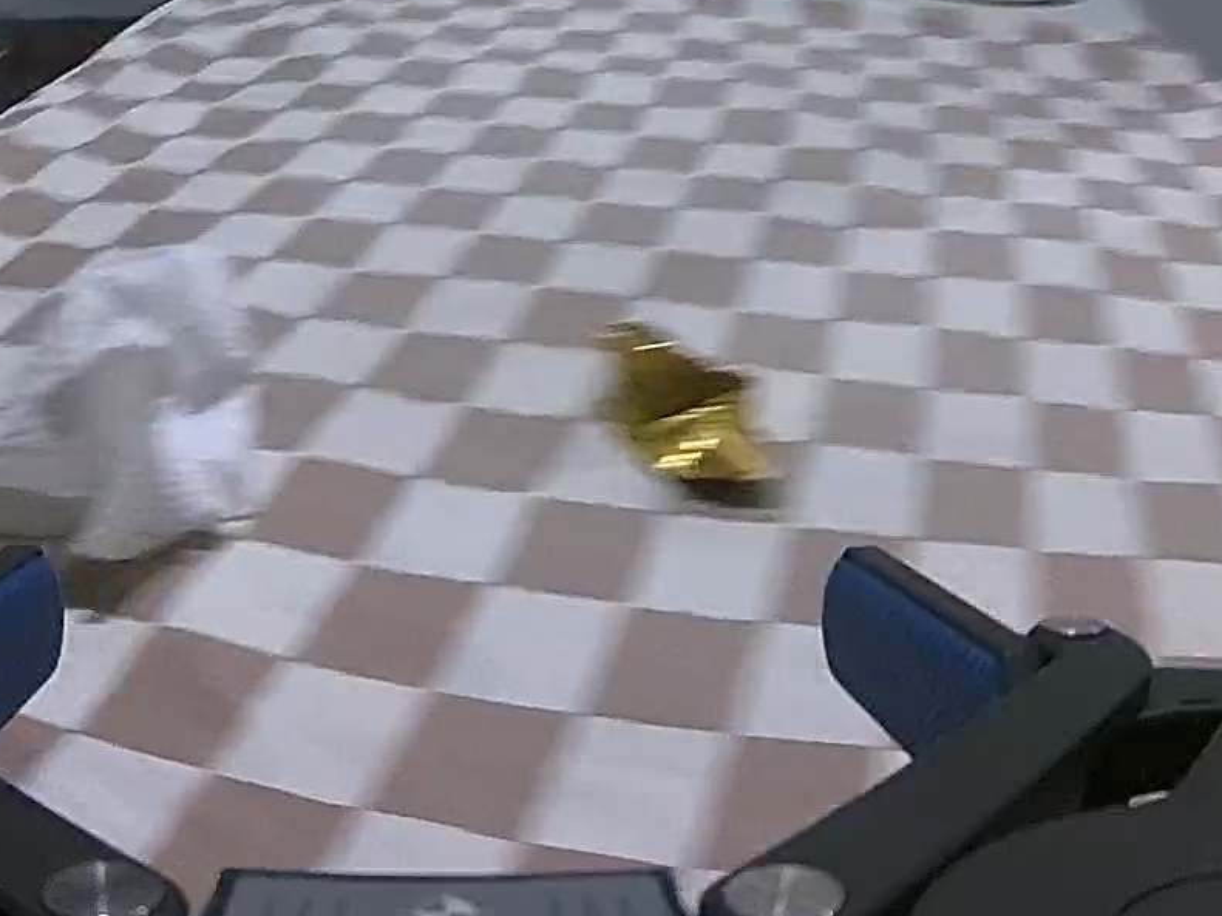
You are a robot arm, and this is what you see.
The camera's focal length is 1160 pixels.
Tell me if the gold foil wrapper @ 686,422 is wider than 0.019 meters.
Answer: Yes.
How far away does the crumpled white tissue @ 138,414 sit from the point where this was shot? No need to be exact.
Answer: 0.31 meters.
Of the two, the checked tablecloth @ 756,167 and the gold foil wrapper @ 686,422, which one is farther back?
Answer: The checked tablecloth.
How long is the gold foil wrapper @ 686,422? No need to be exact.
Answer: 0.06 meters.
